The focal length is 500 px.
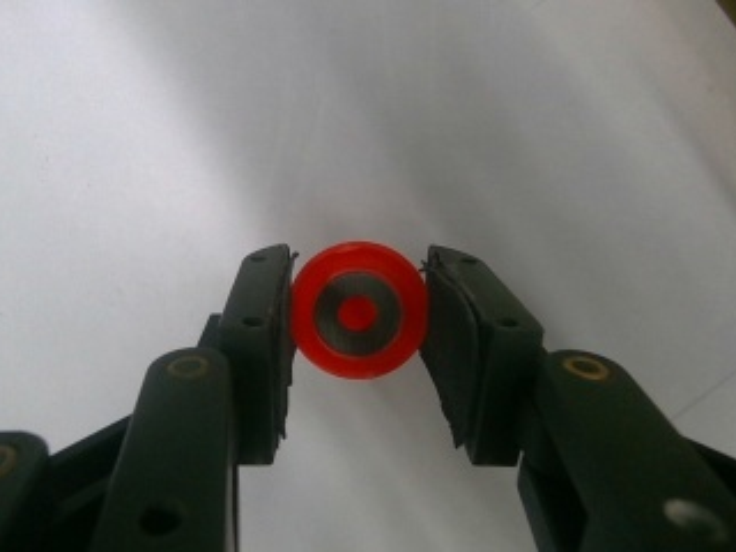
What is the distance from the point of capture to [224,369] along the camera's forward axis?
0.070m

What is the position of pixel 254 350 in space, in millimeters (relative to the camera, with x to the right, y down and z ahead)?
(-17, 11, 73)

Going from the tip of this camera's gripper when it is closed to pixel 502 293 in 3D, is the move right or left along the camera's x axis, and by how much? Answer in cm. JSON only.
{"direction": "right", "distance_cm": 2.5}

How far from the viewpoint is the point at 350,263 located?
0.289 feet

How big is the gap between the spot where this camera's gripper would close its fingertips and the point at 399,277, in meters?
0.025

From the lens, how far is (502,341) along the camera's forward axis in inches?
2.97

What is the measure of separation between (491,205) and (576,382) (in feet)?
0.285

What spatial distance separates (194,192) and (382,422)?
3.43 inches

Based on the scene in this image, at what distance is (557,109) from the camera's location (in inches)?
6.00

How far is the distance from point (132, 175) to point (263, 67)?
51 mm

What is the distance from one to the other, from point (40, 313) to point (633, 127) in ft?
0.601

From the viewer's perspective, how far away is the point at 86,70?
0.142 m

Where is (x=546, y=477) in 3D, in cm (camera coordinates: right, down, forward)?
(2.4, 2.7, 7.0)

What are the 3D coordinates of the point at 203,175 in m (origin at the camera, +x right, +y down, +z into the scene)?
(-0.049, -0.030, 0.144)

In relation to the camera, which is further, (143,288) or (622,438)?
(143,288)

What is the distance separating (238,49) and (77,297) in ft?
0.289

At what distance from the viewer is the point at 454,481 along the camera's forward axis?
0.147 m

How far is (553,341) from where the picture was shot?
0.150 m

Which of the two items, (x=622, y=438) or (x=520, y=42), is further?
(x=520, y=42)

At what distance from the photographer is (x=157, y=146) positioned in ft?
0.468

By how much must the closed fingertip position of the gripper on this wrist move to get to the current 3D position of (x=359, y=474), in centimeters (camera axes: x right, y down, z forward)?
(0.0, 4.9, 3.2)

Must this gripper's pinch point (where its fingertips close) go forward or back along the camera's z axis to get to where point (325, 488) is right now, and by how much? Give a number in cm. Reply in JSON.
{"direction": "forward", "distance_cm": 3.1}

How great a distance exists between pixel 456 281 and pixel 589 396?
0.029 meters

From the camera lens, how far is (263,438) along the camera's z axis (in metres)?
0.075
